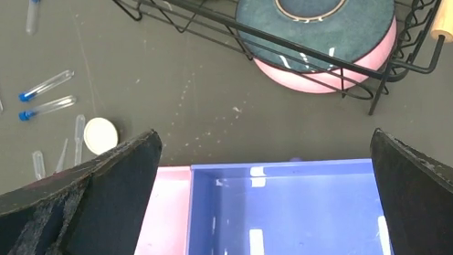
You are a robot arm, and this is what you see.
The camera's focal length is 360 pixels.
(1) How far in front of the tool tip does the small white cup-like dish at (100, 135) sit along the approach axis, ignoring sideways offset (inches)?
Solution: 7.4
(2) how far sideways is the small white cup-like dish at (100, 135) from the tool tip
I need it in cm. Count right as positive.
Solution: -23.5
